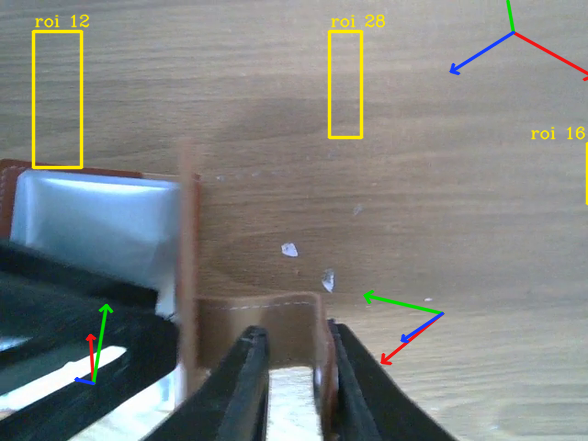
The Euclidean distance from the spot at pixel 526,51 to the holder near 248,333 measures 167 millimetres.
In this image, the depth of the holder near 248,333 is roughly 85 millimetres.
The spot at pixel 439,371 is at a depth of 151 millimetres.
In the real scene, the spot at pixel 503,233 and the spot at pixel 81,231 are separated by 176 millimetres, point to point.
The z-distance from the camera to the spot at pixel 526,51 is 156 millimetres.
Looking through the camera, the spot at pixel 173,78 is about 166 millimetres away.
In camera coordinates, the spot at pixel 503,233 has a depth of 152 millimetres.
